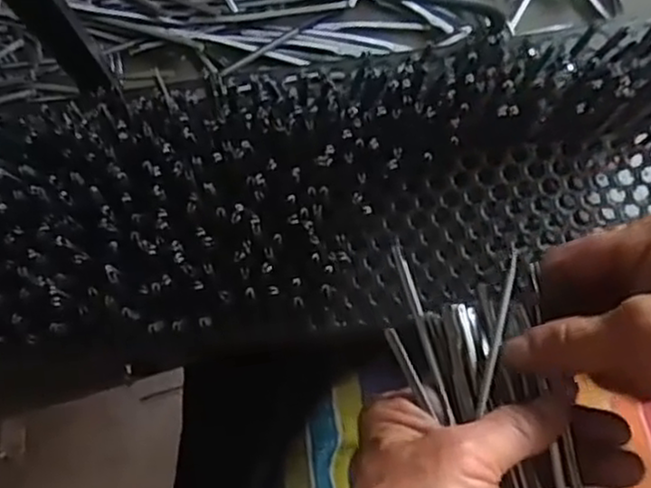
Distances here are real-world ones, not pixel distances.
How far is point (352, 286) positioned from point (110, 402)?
0.673 meters

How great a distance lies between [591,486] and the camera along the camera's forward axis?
312 millimetres

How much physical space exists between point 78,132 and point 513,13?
11.62 inches

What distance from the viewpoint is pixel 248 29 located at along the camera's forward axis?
480 mm

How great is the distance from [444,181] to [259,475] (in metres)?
0.202

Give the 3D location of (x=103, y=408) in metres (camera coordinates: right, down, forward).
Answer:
(-0.300, 0.222, 0.934)

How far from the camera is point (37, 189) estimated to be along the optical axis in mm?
333

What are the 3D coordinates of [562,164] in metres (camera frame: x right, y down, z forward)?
(0.114, -0.039, 0.378)

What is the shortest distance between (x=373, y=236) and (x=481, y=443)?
0.121 meters

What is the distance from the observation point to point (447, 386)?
32.1 cm

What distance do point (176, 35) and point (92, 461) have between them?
2.174 feet

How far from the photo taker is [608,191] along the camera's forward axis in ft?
1.219

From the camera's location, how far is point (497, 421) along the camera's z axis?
0.297m

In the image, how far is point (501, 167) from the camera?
377 mm

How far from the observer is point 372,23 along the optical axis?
48.2cm

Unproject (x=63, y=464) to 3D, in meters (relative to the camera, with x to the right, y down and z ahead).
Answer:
(-0.353, 0.297, 0.925)

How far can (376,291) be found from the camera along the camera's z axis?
36.6 centimetres
